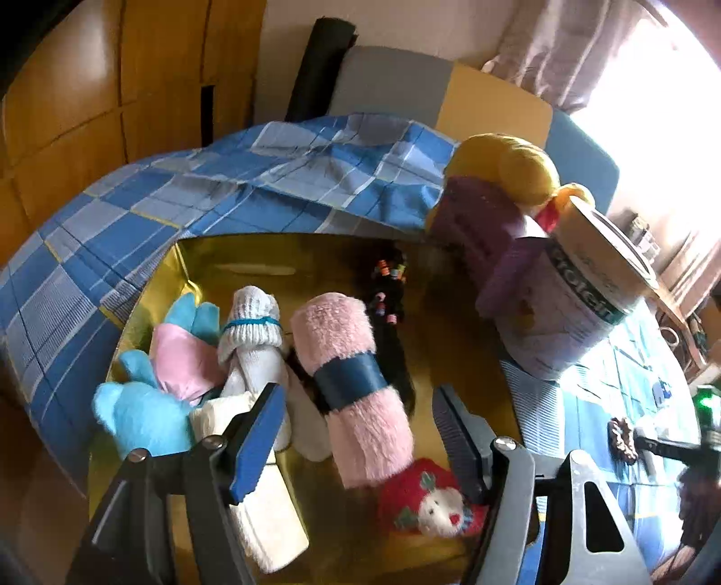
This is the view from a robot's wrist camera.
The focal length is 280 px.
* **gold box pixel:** (203, 252)
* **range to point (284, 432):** 7 inches.
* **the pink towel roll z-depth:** 7 inches.
